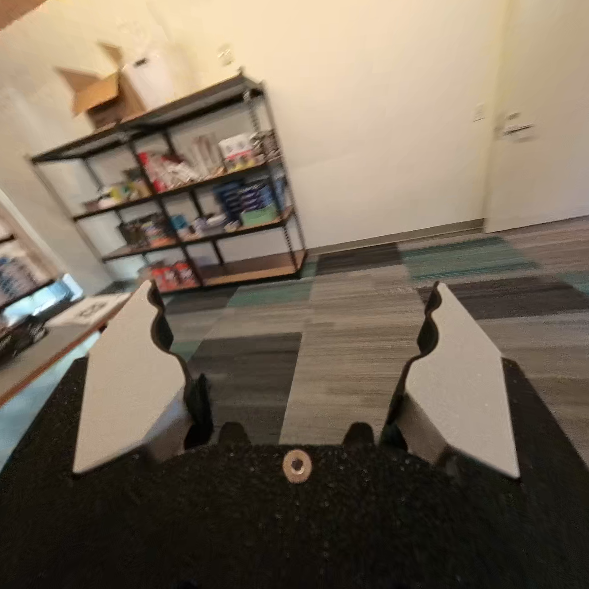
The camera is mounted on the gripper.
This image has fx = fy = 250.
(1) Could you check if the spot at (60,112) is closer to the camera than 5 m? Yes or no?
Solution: Yes.
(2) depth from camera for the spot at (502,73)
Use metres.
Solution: The camera is 2.016 m from the spot at (502,73).
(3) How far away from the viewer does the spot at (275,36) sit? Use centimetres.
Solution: I'd say 213.8 cm.
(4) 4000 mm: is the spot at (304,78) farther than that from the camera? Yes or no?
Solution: No.
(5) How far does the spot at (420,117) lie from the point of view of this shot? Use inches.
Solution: Roughly 89.3 in from the viewpoint.
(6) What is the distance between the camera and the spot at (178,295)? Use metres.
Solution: 3.154 m.
